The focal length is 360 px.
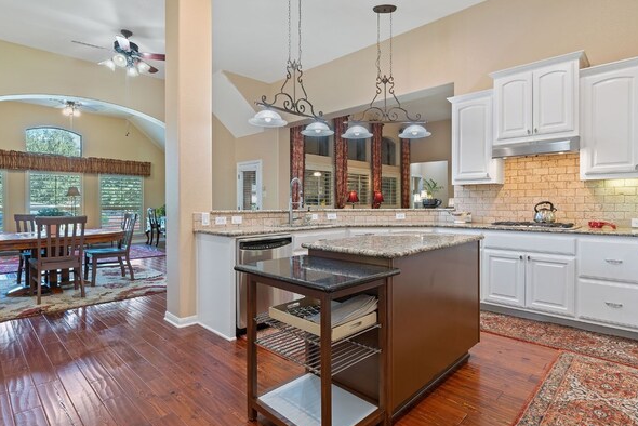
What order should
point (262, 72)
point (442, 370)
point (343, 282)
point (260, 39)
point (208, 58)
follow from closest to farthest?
1. point (343, 282)
2. point (442, 370)
3. point (208, 58)
4. point (260, 39)
5. point (262, 72)

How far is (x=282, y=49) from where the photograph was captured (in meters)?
5.55

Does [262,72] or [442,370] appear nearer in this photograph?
[442,370]

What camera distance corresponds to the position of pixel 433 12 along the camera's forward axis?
172 inches

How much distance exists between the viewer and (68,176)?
9.18 m

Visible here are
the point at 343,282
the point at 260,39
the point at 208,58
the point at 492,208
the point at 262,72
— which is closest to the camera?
the point at 343,282

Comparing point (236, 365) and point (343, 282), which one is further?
point (236, 365)

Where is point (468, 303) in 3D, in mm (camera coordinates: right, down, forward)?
(1060, 639, 2494)

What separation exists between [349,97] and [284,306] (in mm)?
4437

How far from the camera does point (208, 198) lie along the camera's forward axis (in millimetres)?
3580

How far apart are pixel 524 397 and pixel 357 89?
15.1ft

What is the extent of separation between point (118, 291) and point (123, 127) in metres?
6.93

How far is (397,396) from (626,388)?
1.51 m

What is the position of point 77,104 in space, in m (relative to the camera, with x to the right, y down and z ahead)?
(-5.33, -2.40, 7.92)

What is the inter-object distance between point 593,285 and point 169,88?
14.1 feet

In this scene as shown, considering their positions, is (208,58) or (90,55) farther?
(90,55)

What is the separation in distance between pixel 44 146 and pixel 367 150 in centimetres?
802

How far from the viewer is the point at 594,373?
234 cm

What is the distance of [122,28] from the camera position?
5.01 m

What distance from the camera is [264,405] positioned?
6.02ft

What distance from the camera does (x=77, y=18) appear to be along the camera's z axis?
187 inches

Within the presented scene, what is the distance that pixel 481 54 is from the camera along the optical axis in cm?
418

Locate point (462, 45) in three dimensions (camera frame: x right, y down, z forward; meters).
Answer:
(1.76, -2.05, 4.33)
